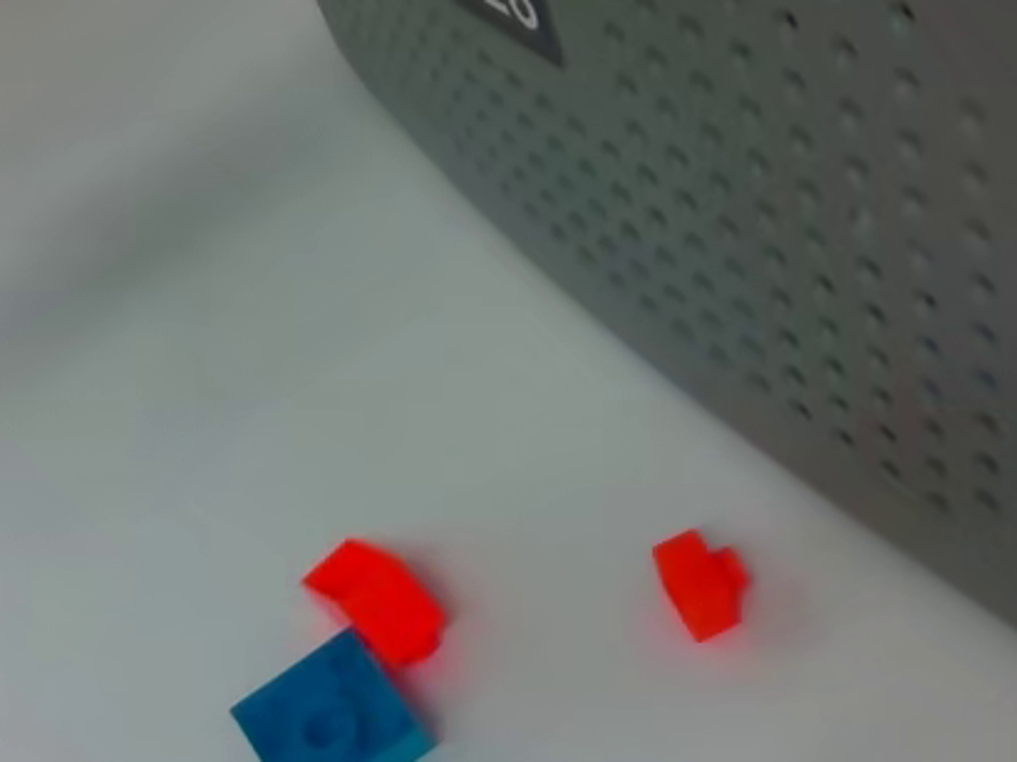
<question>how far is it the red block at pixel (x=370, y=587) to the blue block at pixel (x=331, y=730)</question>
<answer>3.2 cm</answer>
